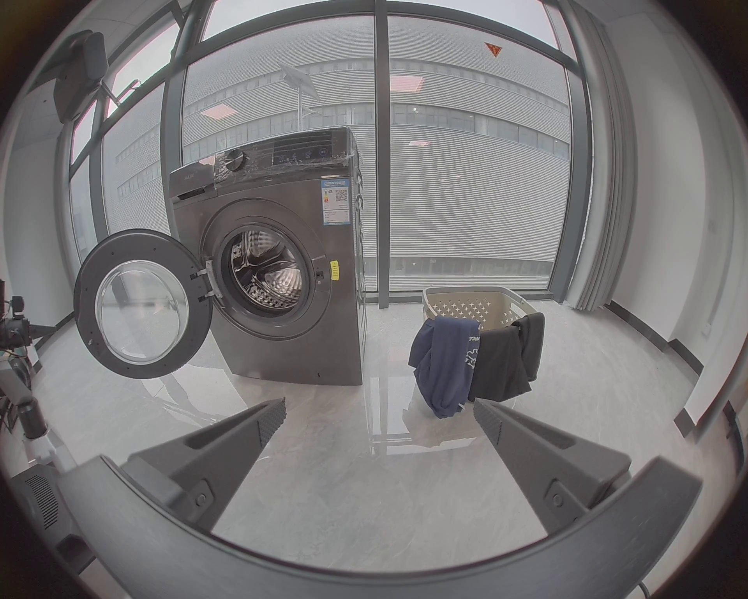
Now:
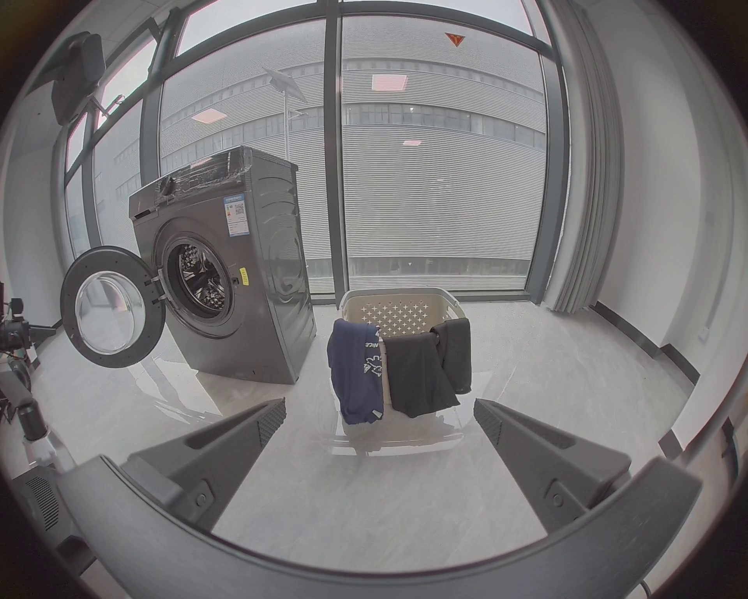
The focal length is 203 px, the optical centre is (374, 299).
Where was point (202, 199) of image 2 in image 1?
[289, 180]
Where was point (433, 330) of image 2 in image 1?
[516, 323]
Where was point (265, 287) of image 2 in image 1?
[355, 283]
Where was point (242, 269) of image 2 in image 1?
[333, 262]
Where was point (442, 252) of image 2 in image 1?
[478, 253]
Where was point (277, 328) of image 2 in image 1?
[358, 326]
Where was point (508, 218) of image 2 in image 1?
[536, 222]
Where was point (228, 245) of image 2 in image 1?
[317, 235]
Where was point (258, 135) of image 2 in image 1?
[300, 126]
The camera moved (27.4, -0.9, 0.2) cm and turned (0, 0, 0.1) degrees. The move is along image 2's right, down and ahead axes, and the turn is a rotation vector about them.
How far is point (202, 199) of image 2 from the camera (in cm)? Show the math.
Same point in image 1: (289, 180)
Lens distortion: too large to triangulate
Estimated depth ≈ 42.4 cm
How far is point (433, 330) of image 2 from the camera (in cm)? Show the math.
Same point in image 1: (516, 323)
Lens distortion: too large to triangulate
Estimated depth ≈ 55.0 cm
